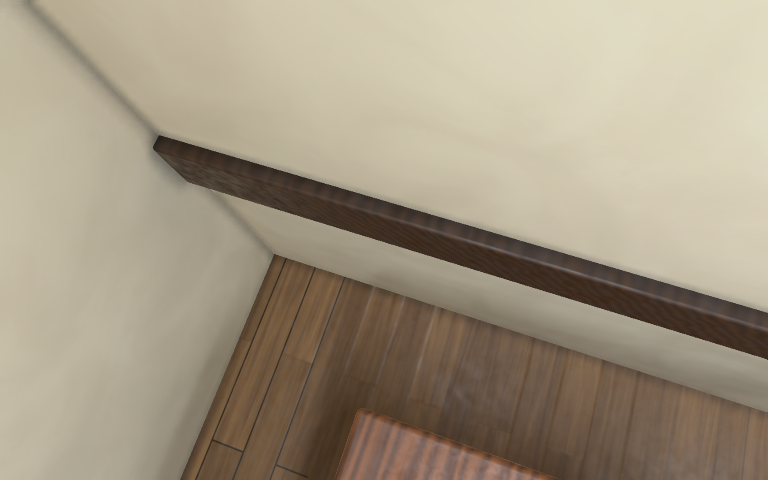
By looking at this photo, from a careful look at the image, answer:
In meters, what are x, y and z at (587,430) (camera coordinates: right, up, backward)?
(0.790, -0.740, -1.893)

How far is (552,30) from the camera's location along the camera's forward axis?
0.494 metres

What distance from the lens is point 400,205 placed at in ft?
3.604

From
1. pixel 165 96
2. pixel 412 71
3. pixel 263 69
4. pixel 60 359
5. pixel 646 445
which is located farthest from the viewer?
pixel 646 445

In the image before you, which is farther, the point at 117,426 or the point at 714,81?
the point at 117,426

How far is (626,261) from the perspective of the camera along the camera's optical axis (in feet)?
3.196

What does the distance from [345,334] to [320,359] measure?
5.71 inches

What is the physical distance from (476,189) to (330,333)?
133.2 cm

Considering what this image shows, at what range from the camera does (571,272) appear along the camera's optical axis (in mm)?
1031

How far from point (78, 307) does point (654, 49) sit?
119.8 cm

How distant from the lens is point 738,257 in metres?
0.807

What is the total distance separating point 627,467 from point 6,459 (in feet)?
6.383

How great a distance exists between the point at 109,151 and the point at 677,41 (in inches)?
41.77

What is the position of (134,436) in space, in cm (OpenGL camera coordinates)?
(-77.0, -60.6, -150.4)

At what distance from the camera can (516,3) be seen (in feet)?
1.566

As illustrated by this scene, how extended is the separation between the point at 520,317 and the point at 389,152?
1.094 meters

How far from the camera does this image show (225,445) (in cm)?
195.5

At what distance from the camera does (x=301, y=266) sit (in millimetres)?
2166

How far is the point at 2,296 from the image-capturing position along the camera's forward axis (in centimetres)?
91.0

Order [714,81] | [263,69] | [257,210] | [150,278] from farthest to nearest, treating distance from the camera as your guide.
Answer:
[257,210]
[150,278]
[263,69]
[714,81]

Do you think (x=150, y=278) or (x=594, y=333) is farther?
(x=594, y=333)

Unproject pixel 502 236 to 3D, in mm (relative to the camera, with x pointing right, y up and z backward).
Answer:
(258, 8, -1062)
